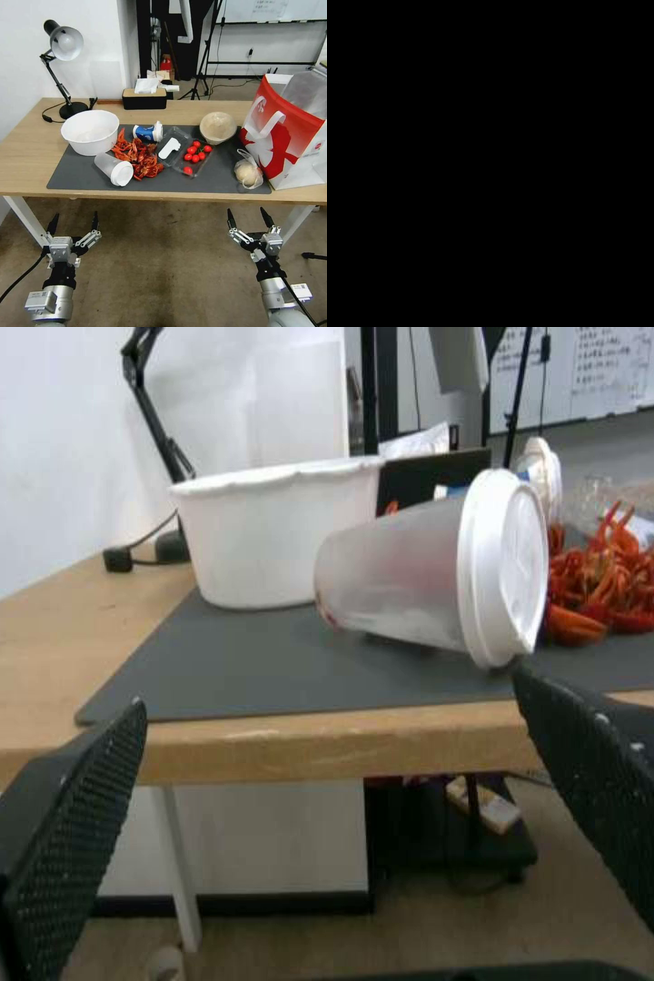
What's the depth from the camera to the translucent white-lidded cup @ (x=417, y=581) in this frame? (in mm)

271

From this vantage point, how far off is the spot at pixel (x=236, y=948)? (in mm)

1059

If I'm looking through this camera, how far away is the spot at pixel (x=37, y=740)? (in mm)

263

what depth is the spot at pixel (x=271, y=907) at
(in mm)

1119

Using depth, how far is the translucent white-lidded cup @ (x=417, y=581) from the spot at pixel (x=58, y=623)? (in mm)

389

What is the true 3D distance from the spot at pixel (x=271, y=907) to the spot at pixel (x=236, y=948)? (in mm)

112

